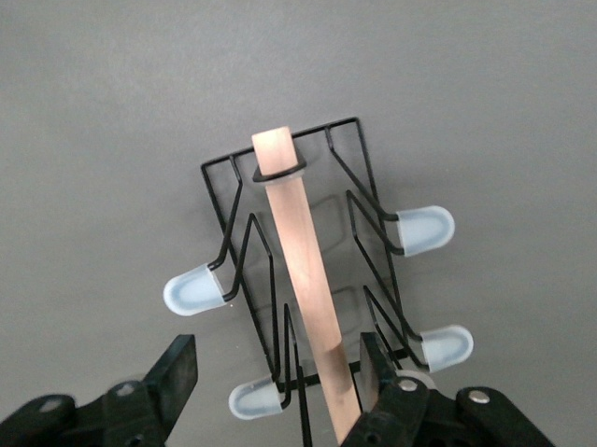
[INFO] 3D dist the surface at (235, 123) to the surface at (202, 62): 5.1cm
[INFO] camera depth of the surface at (202, 62): 27.7cm
[INFO] the surface at (279, 19) distance from lens: 27.2cm
[INFO] range to the surface at (519, 231): 32.5cm
[INFO] estimated 3D distance, the surface at (279, 19) to the surface at (492, 356): 36.4cm
[INFO] camera proximity the surface at (92, 39) vs the surface at (492, 356): the surface at (92, 39)
[INFO] estimated depth of the surface at (235, 123): 28.9cm
[INFO] camera range to the surface at (382, 84): 28.7cm
